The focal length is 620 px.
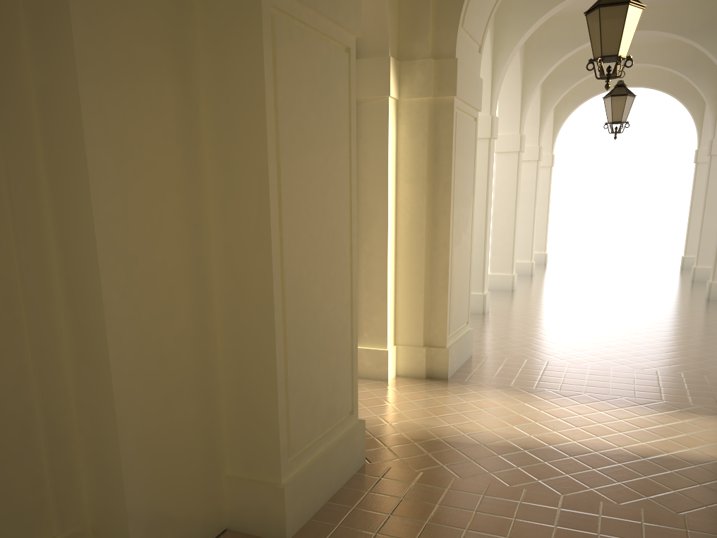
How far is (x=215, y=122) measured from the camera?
4060 millimetres

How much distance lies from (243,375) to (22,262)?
1550mm

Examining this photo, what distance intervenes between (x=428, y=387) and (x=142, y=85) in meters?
5.40

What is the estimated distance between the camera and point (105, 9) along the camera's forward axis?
3.34 meters

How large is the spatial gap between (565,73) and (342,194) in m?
16.7

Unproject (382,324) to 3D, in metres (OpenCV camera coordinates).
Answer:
(0.31, 0.73, 8.19)

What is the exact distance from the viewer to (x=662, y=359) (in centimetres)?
927

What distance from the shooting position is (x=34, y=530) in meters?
3.22

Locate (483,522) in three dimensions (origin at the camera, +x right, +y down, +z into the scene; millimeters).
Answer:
(942, 1887, 4400)

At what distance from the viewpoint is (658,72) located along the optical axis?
72.2 feet

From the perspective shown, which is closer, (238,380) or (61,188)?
(61,188)

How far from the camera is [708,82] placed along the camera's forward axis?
1814 cm

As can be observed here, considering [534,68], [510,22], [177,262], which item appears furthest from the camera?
[534,68]

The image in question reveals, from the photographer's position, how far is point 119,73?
342cm

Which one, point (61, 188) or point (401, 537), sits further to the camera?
point (401, 537)

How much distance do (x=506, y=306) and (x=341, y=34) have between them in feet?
33.8

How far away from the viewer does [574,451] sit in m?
5.75

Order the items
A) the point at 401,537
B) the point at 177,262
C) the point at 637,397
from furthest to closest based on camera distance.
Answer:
the point at 637,397
the point at 401,537
the point at 177,262

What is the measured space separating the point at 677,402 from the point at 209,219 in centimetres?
602

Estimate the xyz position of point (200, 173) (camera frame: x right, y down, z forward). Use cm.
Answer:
(-100, -59, 405)

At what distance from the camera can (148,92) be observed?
143 inches

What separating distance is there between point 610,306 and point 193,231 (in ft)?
40.5

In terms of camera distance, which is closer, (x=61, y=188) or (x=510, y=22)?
(x=61, y=188)
